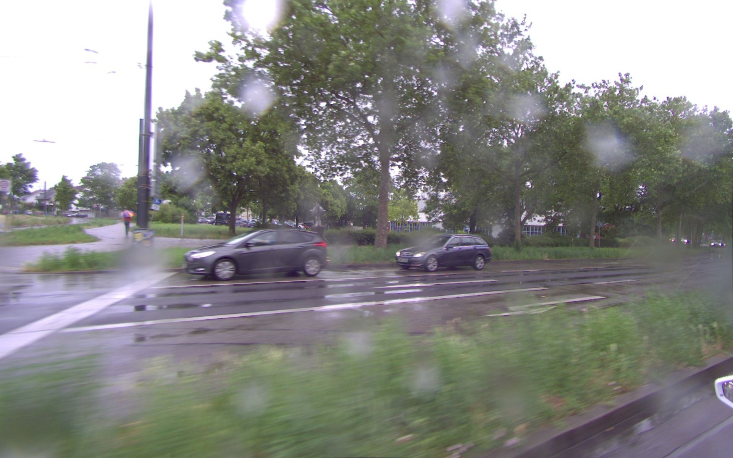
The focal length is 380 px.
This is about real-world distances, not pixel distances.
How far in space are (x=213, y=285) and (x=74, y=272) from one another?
217 inches

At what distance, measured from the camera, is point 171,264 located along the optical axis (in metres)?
12.2

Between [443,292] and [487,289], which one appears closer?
[443,292]

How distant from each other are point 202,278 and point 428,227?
1261 inches

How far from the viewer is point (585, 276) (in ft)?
44.8

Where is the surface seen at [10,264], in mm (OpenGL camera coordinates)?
(-10464, -921, -10951)

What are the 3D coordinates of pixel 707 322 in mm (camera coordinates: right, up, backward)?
(4641, -1196, -5152)

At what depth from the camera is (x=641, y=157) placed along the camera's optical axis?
28.9 m

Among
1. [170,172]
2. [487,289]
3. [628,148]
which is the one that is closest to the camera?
[487,289]

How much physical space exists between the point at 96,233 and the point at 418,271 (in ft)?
80.0

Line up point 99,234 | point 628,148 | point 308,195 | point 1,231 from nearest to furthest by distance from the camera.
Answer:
point 1,231 < point 99,234 < point 628,148 < point 308,195

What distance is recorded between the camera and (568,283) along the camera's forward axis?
11.6 meters

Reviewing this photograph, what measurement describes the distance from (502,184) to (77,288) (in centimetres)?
2751

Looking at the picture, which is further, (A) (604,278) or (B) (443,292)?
(A) (604,278)

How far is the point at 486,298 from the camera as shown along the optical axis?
27.5ft

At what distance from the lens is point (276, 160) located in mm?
32416

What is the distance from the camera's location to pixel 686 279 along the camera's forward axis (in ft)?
21.6

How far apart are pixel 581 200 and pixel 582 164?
12.8 meters

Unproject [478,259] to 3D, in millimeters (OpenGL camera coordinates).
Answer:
(4658, -1150, -16096)

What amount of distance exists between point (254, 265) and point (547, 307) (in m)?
8.37

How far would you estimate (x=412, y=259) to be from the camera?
1461 centimetres

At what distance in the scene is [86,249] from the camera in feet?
37.4

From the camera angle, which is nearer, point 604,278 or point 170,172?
point 604,278
